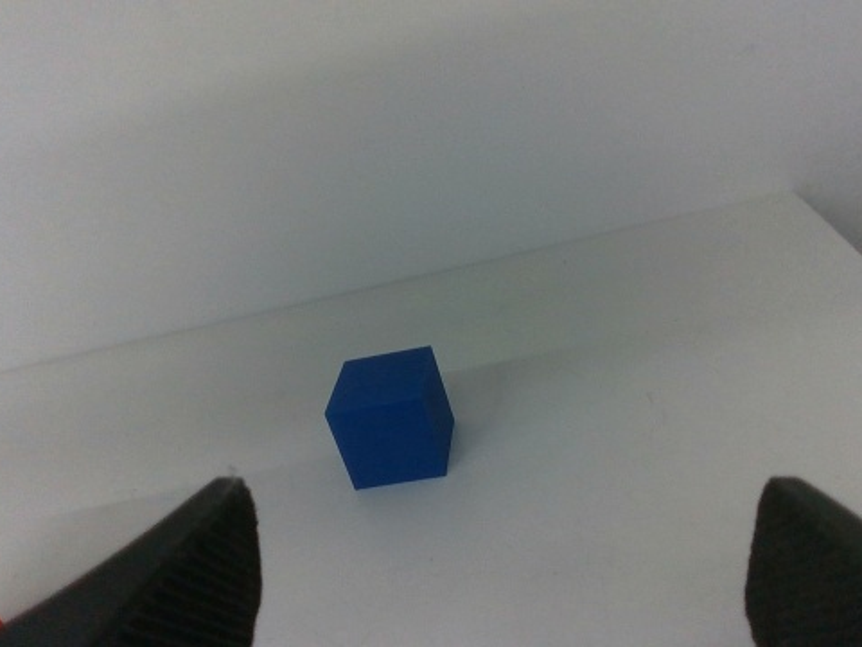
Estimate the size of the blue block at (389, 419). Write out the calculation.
Real size ≈ 6.6 cm
Edges: (378, 357), (401, 481)
Size in pixels = √((401 − 378)² + (481 − 357)²) = 126 px
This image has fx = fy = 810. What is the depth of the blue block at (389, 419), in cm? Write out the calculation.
Distance from the camera = focal length × real size / size in pixels = 810 × 6.6 / 126 = 42.4 cm
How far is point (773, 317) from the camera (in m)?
0.483
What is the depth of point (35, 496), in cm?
49.4
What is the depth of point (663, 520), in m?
0.363
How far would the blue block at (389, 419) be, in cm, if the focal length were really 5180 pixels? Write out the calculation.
Distance from the camera = focal length × real size / size in pixels = 5180 × 6.6 / 126 = 271.3 cm
